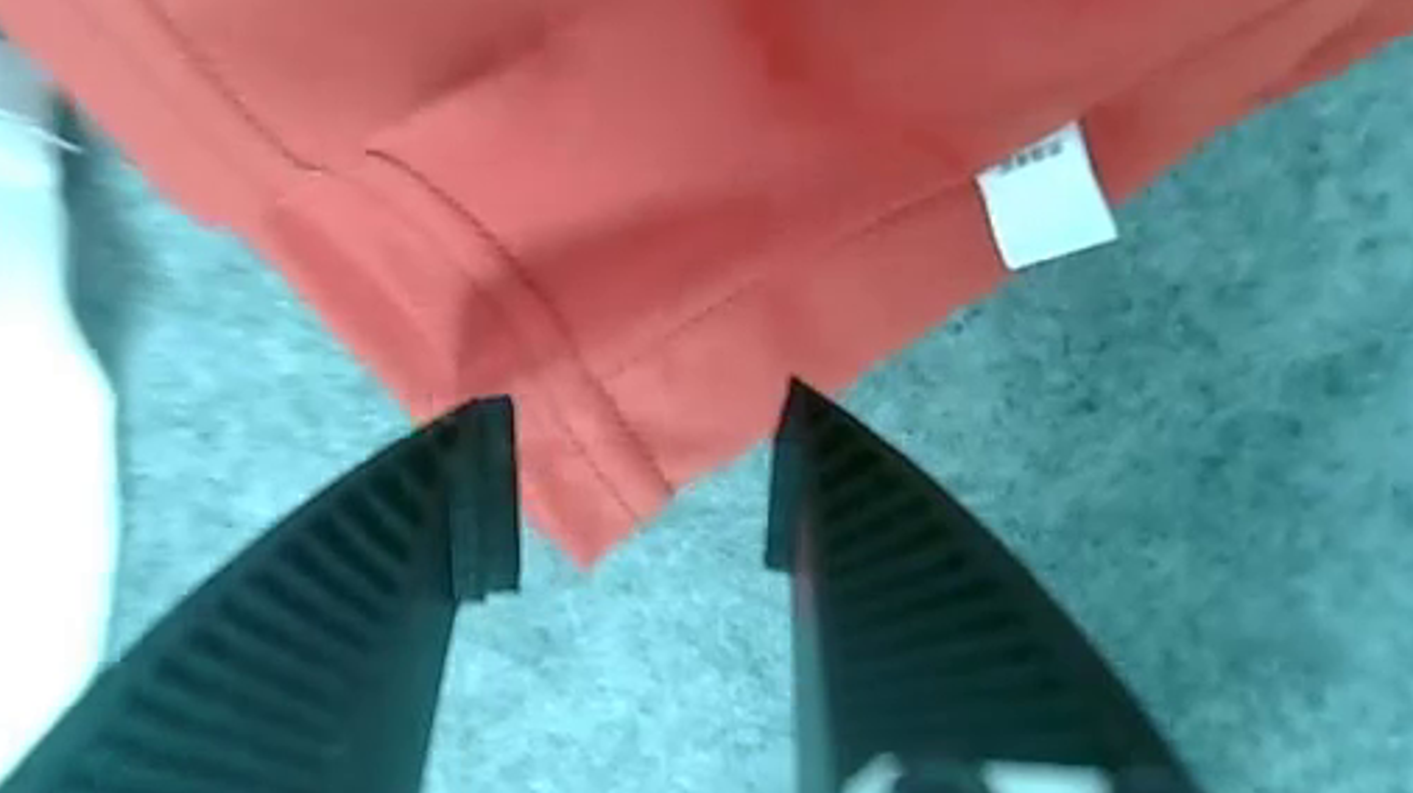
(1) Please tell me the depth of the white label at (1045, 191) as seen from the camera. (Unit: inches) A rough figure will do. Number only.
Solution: 7
